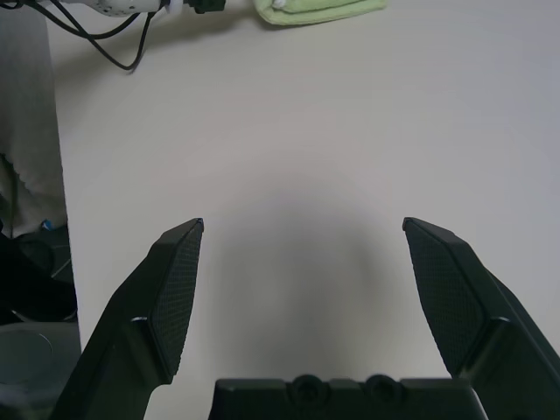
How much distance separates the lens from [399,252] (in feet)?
0.688

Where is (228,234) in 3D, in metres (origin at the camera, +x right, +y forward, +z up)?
(-0.032, 0.239, -0.018)

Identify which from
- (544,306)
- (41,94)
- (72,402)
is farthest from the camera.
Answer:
(41,94)

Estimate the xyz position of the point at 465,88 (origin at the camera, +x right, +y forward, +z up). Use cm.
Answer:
(16.0, 28.2, 10.1)

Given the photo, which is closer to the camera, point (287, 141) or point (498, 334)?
point (498, 334)

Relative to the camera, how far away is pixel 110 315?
0.253 ft

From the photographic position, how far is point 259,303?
0.205 m

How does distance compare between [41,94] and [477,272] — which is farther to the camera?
[41,94]

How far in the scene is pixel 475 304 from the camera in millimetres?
80

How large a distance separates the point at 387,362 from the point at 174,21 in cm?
44.9

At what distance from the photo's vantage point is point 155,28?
0.428m

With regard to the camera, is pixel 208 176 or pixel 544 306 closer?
pixel 544 306

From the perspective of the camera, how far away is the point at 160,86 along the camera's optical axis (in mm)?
358

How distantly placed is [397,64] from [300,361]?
10.93 inches

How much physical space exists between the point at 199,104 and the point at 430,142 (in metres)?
0.212

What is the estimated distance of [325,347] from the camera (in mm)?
184

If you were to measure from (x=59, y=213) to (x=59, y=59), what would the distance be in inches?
34.90

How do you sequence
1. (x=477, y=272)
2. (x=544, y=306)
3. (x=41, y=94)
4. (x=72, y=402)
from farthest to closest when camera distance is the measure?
1. (x=41, y=94)
2. (x=544, y=306)
3. (x=477, y=272)
4. (x=72, y=402)

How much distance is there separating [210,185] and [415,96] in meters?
0.188

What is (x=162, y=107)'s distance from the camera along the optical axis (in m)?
0.338

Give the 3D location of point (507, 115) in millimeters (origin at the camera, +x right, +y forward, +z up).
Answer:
(177, 256, 72)

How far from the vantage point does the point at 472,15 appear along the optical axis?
1.124 feet

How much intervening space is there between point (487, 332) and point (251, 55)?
354 millimetres
